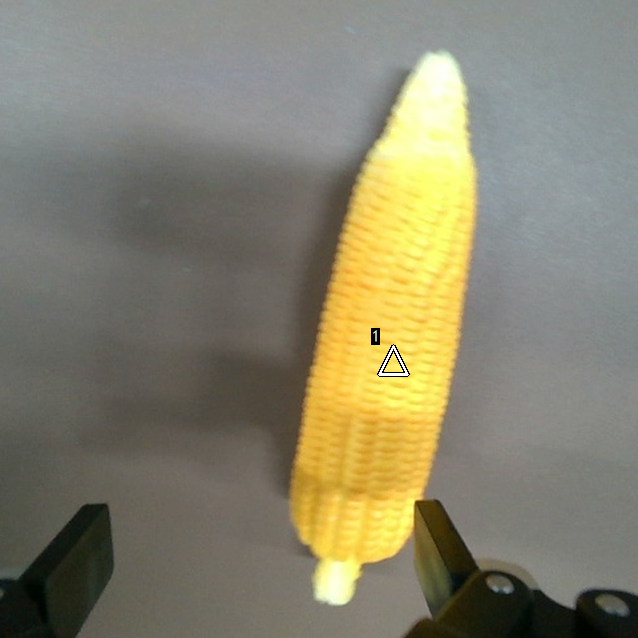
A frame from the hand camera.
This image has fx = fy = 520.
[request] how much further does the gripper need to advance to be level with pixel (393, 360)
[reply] 0.3 inches
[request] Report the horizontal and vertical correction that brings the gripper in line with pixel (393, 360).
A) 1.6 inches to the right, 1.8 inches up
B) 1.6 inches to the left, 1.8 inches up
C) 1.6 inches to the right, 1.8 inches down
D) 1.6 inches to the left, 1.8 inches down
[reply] A
